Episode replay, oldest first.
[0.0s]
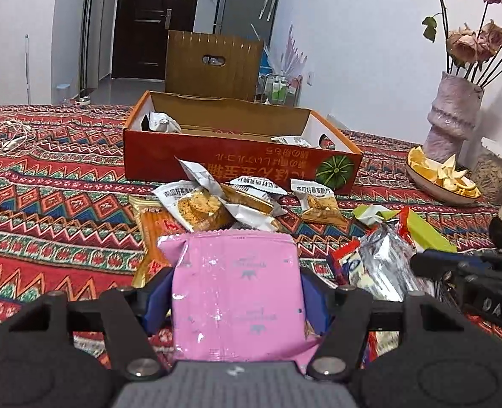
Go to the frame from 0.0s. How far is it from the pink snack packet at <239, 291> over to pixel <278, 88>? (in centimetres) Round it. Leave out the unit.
194
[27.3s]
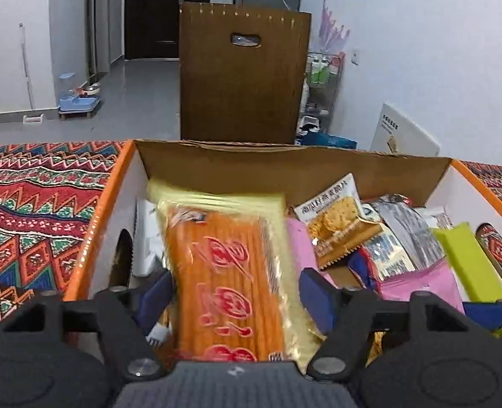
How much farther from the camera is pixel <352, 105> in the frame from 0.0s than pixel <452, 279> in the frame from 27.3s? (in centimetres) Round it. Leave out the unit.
121
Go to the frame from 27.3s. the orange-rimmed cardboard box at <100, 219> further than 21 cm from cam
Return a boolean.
false
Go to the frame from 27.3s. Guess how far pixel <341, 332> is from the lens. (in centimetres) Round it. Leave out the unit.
7
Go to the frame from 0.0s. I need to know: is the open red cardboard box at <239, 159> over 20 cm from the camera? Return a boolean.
true
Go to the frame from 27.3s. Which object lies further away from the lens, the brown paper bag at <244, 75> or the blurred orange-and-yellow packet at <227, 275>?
brown paper bag
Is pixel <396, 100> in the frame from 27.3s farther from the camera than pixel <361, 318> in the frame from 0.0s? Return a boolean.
true
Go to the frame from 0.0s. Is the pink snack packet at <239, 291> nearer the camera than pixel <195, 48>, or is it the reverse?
pink snack packet at <239, 291>
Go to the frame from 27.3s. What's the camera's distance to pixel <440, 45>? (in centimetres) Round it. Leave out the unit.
85
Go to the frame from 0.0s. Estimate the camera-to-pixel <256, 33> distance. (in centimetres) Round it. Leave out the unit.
272
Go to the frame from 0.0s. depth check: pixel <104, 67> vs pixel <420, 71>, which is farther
pixel <104, 67>
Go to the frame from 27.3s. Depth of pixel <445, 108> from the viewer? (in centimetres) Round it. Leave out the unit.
88
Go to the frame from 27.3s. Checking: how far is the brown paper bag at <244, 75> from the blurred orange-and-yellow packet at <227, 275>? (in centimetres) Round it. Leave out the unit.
81
